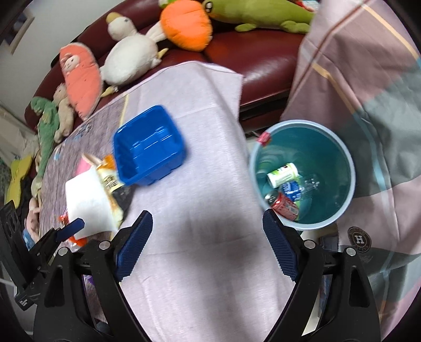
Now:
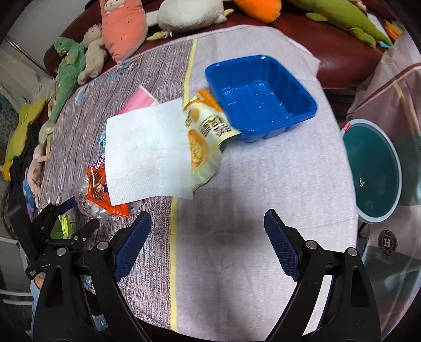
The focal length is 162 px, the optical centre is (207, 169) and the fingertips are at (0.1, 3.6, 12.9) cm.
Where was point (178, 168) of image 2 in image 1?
[107, 211]
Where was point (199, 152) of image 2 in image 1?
[112, 200]
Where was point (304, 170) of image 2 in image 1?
[190, 199]
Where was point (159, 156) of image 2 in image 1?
[96, 205]
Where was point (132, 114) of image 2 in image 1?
[77, 179]
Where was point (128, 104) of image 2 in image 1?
[78, 168]
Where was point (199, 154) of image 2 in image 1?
[113, 201]
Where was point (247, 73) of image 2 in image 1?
[149, 125]
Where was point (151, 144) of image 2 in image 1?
[90, 197]
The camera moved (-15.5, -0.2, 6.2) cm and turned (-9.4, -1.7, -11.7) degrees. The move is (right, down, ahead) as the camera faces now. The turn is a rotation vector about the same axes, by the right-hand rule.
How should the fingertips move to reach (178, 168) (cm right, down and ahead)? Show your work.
Match in image 1: (107, 211)
Lens distortion: too large to triangulate
Depth by eye ≈ 21.3 cm
Right of the camera = (x − centre x) × depth / focal length = (178 − 207) × 21.3 / 162 = -3.8 cm
Down from the camera = (y − centre y) × depth / focal length = (168 − 169) × 21.3 / 162 = -0.1 cm
Offset = (right, down, depth) − fingertips = (-3.8, -0.1, 21.3) − (0.1, 3.6, 12.9) = (-3.9, -3.7, 8.4) cm
Between the fingers? no
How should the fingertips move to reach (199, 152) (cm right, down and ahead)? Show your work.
Match in image 1: (112, 200)
Lens distortion: too large to triangulate
Depth by eye ≈ 19.3 cm
Right of the camera = (x − centre x) × depth / focal length = (199 − 207) × 19.3 / 162 = -1.0 cm
Down from the camera = (y − centre y) × depth / focal length = (152 − 169) × 19.3 / 162 = -2.0 cm
Offset = (right, down, depth) − fingertips = (-1.0, -2.0, 19.3) − (0.1, 3.6, 12.9) = (-1.1, -5.6, 6.4) cm
Between the fingers? no
